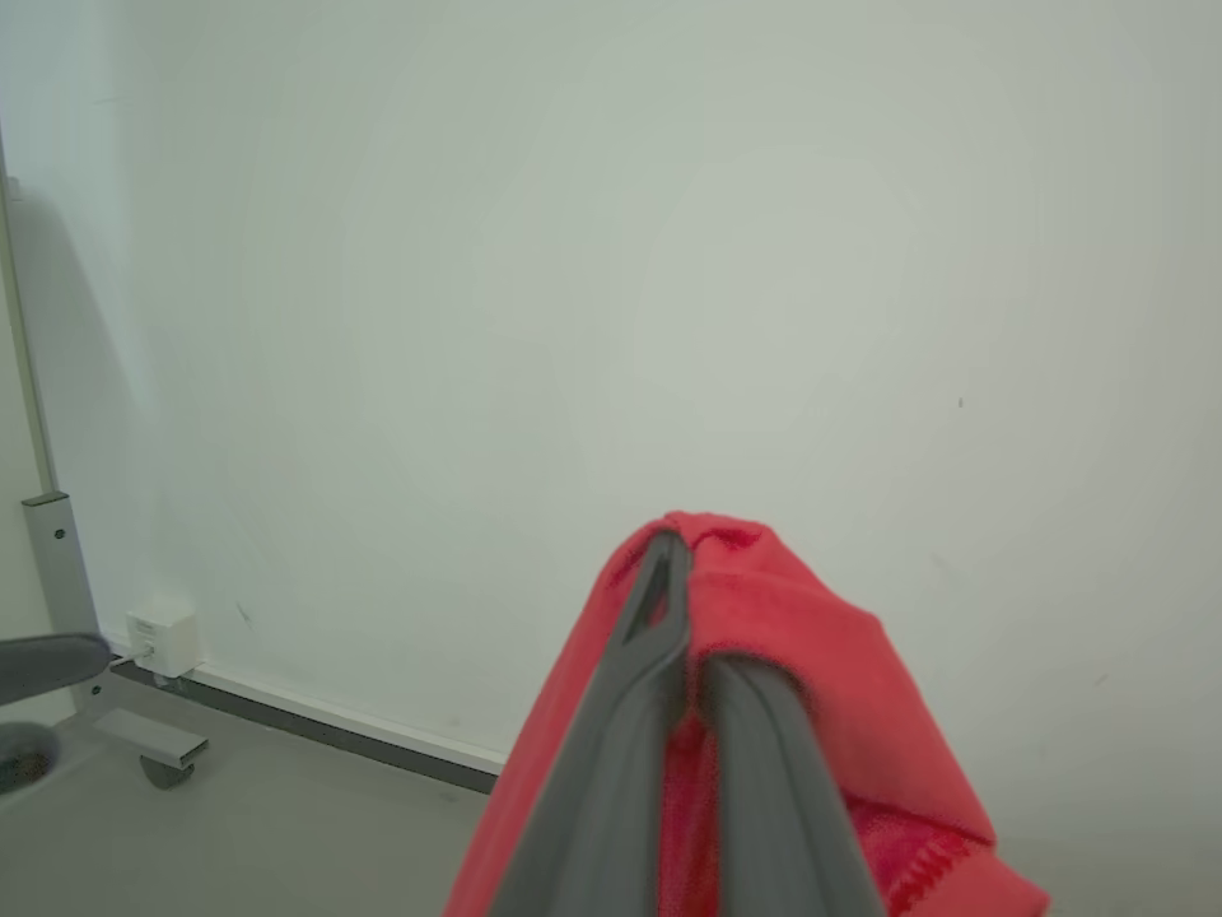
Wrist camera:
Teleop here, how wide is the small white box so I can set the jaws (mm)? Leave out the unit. 101
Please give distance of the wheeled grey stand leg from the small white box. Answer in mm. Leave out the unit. 170
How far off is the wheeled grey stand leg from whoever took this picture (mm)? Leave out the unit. 763
